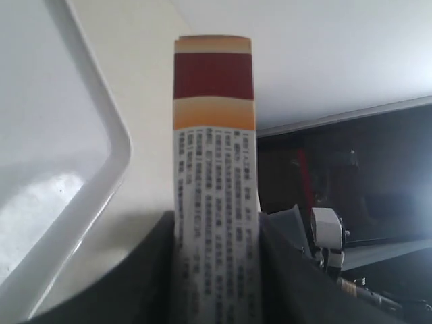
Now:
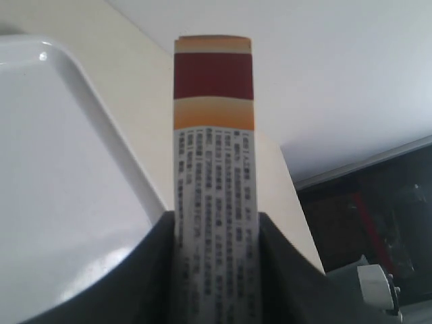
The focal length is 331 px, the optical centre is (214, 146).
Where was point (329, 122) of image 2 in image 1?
[288, 78]
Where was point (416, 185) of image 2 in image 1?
[352, 150]
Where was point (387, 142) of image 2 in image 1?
[336, 105]
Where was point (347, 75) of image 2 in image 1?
[315, 32]
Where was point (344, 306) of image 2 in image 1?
on the gripper
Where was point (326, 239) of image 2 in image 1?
[264, 189]
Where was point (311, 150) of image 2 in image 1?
[267, 103]
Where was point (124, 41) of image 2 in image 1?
out of view
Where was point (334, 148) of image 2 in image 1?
[288, 105]
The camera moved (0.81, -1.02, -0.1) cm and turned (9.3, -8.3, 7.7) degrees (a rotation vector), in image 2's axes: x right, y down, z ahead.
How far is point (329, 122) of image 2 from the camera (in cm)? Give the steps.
Match in image 1: (288, 78)
Lens distortion: small
Corrected for the turn = (288, 78) rotated by (-9.3, 8.3, -7.7) degrees = (331, 118)
Shift in y = 118 − 122 = -4 px, too small to triangulate
Depth ≈ 84.0 cm
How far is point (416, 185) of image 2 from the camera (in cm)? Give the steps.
Match in image 1: (352, 150)
Lens distortion: small
Corrected for the turn = (352, 150) rotated by (-9.3, 8.3, -7.7) degrees = (417, 183)
Shift in y = 183 − 185 = -2 px, too small to triangulate
Depth ≈ 162.2 cm
